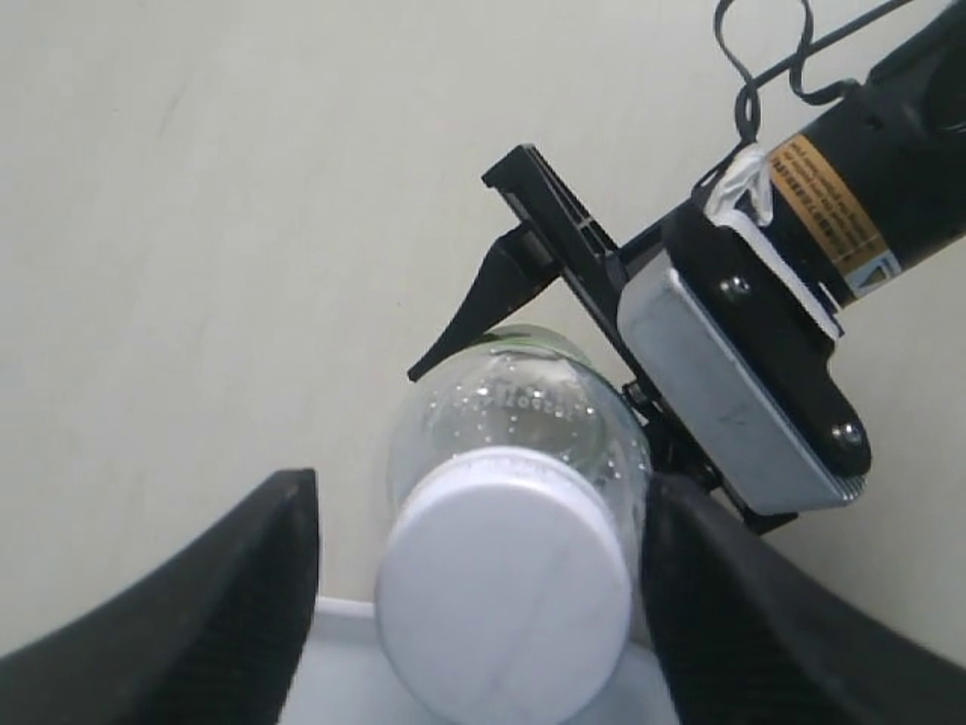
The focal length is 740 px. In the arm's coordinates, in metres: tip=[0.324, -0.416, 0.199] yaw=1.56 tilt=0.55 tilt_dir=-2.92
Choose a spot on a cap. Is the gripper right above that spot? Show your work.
Cap: pixel (501, 591)
Spot straight below the gripper: (490, 527)
Offset right in the picture ≈ 0.001 m
Offset up in the picture ≈ -0.010 m
Picture right, in the arm's axes = (cos(yaw), sin(yaw)) = (cos(1.56), sin(1.56)) = (0.011, 1.000)
Picture up, in the arm's axes = (-sin(yaw), cos(yaw)) = (-1.000, 0.011)
Move = offset right × picture right + offset up × picture up = 0.001 × (0.011, 1.000) + (-0.010) × (-1.000, 0.011) = (0.010, 0.001) m
Target = tip + move = (0.324, -0.416) + (0.010, 0.001) = (0.334, -0.415) m
Length of the move = √(0.010² + 0.001²) = 0.010 m
Lined up (within 0.02 m)? 0.010 < 0.02, so yes
